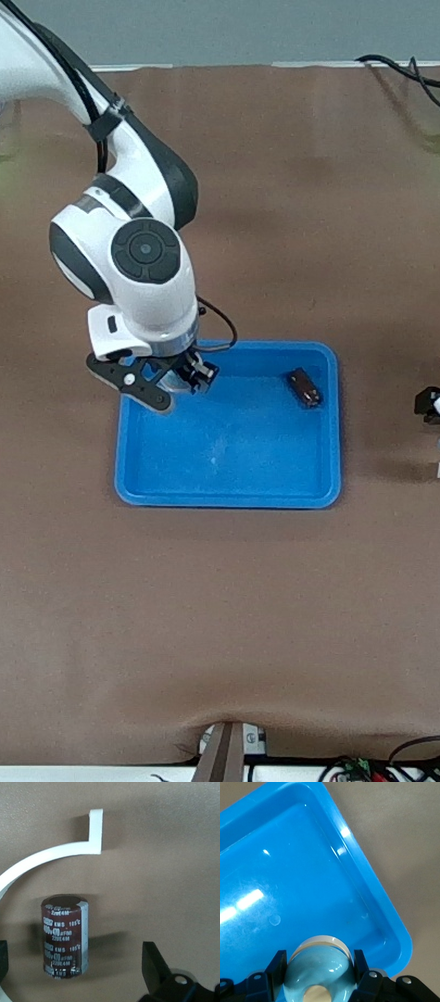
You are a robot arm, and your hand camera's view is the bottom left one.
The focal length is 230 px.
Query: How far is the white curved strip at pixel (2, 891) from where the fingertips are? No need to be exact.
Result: about 69mm
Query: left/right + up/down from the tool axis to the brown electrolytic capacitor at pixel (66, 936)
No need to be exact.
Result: left: 3mm / up: 24mm
